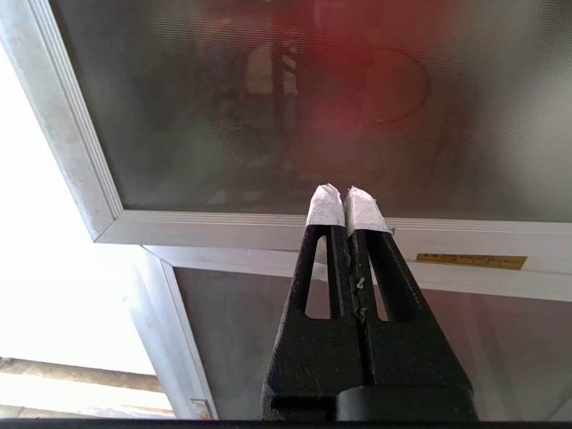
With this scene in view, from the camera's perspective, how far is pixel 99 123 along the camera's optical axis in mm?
285

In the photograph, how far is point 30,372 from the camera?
3.461ft

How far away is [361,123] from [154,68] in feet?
0.46

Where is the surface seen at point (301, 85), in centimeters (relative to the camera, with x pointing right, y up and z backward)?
(1.0, 8.3, -24.7)

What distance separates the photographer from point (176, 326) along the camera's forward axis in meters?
0.44

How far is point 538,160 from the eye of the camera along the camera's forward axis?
0.825 feet

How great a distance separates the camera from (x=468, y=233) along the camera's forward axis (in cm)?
28.4

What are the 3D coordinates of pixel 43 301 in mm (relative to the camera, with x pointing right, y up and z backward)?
(-530, -190, -863)

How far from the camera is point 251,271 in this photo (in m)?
0.35

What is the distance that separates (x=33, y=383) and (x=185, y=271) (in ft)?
3.30

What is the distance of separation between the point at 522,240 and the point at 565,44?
13.9cm

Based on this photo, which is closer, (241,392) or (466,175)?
(466,175)

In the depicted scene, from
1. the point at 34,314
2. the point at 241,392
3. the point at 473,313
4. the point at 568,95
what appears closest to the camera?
the point at 568,95

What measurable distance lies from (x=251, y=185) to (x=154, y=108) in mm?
89

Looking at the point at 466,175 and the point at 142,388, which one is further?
the point at 142,388

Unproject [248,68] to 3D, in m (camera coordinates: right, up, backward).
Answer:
(-0.023, 0.093, -0.245)

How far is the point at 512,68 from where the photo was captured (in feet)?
0.72

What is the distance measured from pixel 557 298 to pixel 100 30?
1.300 feet

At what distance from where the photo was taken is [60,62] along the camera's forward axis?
0.843ft

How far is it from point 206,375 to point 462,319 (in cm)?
33.1

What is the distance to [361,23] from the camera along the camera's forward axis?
218mm

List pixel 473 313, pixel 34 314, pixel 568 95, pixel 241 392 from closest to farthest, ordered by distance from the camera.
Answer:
pixel 568 95 < pixel 473 313 < pixel 241 392 < pixel 34 314

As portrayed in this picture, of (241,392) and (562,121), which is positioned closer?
(562,121)
